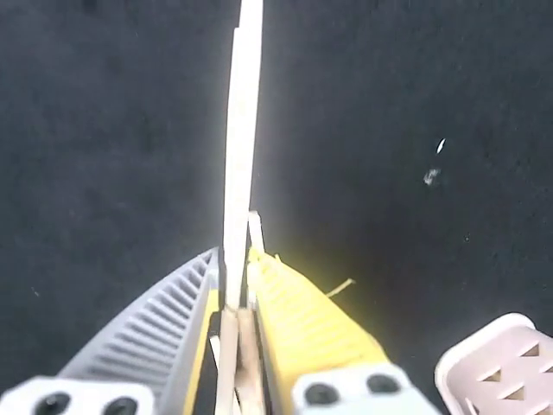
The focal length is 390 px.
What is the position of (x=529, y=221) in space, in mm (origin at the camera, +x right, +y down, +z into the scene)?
(148, 11, 222)

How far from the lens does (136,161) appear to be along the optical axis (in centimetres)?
18.9

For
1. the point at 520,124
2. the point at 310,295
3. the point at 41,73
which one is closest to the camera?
the point at 310,295

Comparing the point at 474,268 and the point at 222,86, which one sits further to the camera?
the point at 474,268

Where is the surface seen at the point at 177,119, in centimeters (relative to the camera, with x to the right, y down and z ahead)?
(-4.3, -4.0, 18.9)

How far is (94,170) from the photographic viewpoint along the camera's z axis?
18.8cm

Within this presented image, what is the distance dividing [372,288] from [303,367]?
142 millimetres

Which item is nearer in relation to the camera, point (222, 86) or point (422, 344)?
point (222, 86)

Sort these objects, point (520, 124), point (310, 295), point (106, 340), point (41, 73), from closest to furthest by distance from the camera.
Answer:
point (106, 340) → point (310, 295) → point (41, 73) → point (520, 124)

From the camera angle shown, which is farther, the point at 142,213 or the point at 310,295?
the point at 142,213

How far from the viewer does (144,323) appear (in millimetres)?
91

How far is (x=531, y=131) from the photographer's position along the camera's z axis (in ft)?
0.698

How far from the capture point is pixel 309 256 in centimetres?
20.8

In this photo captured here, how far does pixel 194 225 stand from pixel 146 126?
53mm

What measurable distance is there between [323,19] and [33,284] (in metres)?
0.190

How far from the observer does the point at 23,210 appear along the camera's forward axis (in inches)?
7.30

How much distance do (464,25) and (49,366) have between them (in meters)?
0.271

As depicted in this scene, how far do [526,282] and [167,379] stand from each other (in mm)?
228

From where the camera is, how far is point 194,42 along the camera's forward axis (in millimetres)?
183

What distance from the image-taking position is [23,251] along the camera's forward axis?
0.617ft

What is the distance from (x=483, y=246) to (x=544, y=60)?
0.342 ft

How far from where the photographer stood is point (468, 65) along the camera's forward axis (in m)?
0.202

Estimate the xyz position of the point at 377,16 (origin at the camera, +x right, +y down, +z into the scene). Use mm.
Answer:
(54, -90, 192)
